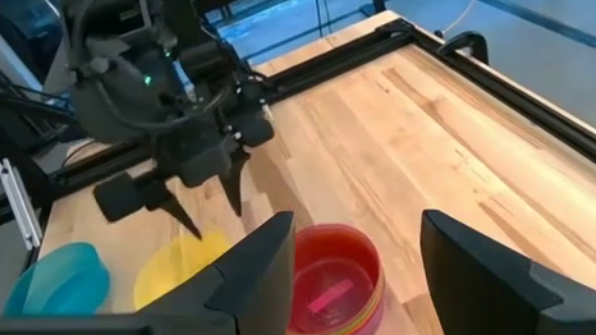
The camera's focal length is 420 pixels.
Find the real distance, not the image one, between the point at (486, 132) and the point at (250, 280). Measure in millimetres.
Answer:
564 mm.
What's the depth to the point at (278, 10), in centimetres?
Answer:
374.9 cm.
